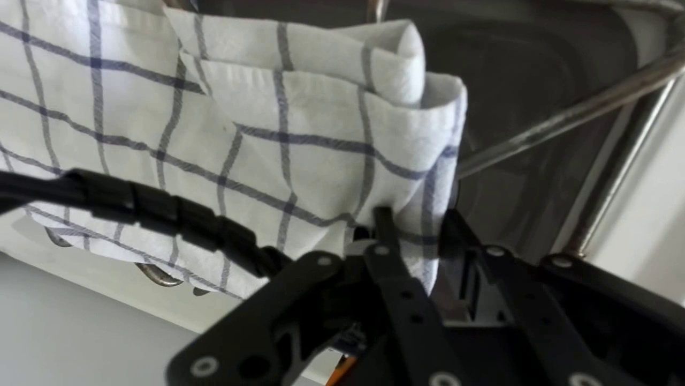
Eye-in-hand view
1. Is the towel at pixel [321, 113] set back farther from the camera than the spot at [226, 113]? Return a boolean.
false
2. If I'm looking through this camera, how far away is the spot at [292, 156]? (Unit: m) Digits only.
0.165
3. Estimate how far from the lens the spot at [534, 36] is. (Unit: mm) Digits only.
160
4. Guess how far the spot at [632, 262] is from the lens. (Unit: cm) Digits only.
17.9
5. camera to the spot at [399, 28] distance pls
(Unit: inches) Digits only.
4.9
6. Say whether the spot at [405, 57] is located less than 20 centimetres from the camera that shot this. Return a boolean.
true
